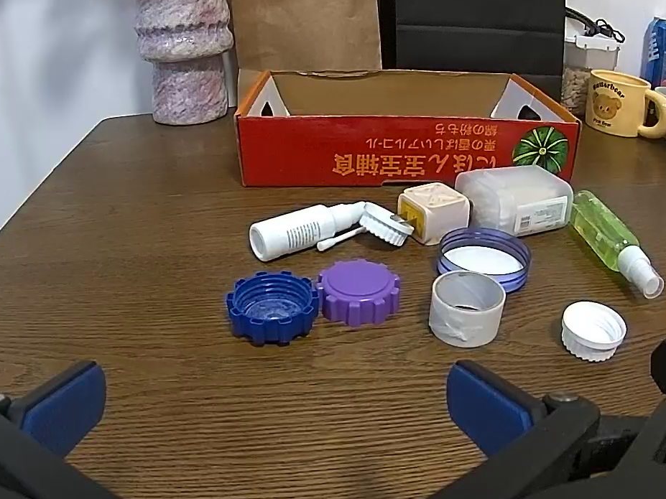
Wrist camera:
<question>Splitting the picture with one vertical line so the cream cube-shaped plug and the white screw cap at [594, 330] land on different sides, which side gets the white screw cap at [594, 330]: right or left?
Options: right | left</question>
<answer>right</answer>
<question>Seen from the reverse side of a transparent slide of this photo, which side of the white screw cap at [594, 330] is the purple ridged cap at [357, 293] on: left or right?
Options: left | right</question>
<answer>right</answer>
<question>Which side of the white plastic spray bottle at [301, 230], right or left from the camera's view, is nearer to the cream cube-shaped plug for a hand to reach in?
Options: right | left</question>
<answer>right</answer>
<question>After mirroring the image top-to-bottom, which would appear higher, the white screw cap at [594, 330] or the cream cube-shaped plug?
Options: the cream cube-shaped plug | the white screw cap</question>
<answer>the white screw cap</answer>
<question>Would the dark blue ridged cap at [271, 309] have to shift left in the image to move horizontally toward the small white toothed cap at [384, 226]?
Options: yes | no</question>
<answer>no</answer>
